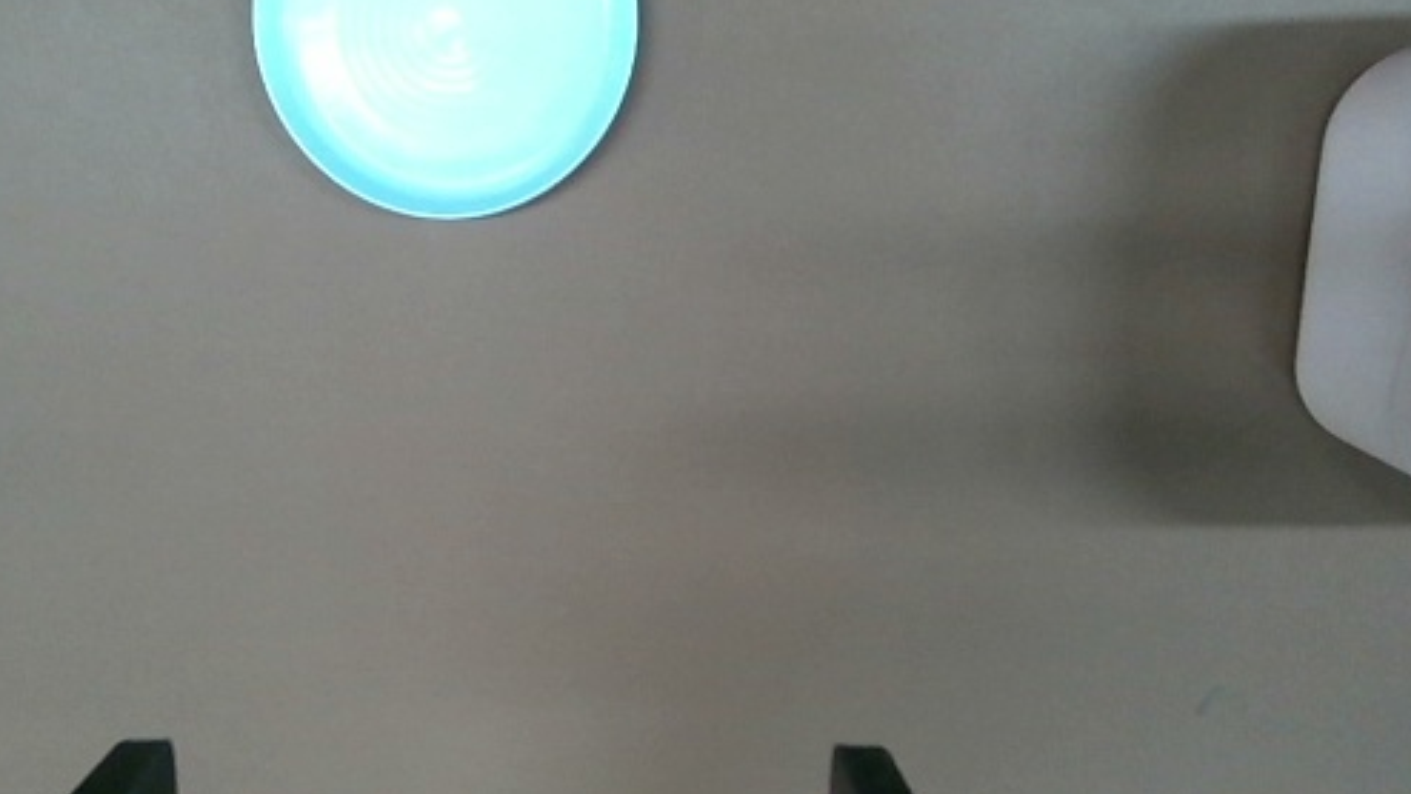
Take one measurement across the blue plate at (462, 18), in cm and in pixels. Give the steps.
Physical size: about 18.3 cm
Edge pixels: (255, 18), (635, 18)
Size in the image = 635 - 255 = 380 px
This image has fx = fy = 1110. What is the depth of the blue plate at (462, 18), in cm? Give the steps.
Distance from the camera = focal length * physical size / size in the image = 1110 * 18.3 / 380 = 53.5 cm
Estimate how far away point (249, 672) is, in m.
0.625
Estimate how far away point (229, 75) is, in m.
0.554
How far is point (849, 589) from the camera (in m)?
0.602
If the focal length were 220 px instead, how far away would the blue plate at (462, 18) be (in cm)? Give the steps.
Distance from the camera = focal length * physical size / size in the image = 220 * 18.3 / 380 = 10.6 cm
